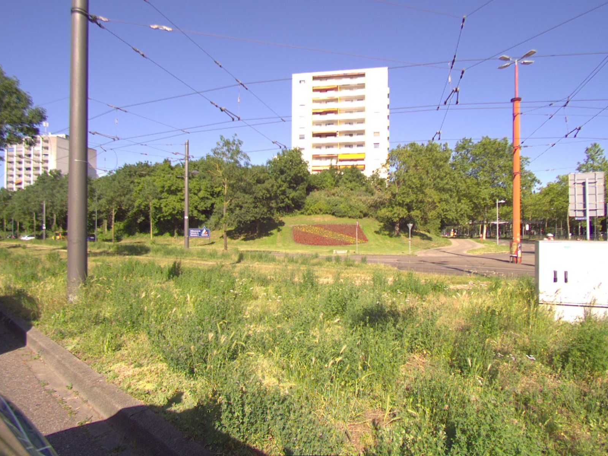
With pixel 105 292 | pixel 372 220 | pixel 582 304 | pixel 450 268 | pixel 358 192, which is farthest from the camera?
pixel 358 192

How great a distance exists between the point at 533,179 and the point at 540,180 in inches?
47.9

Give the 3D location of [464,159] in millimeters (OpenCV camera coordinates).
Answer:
(31391, -13081, 73306)

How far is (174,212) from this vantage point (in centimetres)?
5499

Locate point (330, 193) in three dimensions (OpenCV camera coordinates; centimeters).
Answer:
(395, -504, 5689)

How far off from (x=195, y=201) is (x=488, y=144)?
52.9 m

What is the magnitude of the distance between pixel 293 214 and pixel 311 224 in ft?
12.5

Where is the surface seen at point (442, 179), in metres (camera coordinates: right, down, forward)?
(26.17, -8.95, 70.67)

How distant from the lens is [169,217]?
54.4 metres

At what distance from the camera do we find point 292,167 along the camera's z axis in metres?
52.6

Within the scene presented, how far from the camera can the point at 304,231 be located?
48.8m

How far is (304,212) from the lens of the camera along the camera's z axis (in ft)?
178

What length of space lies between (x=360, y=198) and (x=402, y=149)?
11.1m

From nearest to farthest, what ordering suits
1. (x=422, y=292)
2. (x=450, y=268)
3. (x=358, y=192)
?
(x=422, y=292), (x=450, y=268), (x=358, y=192)

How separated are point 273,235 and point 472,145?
47.1 metres

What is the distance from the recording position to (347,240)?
147 feet

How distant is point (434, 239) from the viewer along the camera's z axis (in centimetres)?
5230

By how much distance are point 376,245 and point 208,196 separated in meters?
26.2

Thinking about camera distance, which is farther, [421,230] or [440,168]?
[440,168]

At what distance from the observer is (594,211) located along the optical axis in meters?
28.4

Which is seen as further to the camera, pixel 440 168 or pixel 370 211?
pixel 440 168

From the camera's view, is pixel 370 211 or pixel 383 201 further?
pixel 370 211

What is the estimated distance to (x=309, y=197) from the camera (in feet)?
182
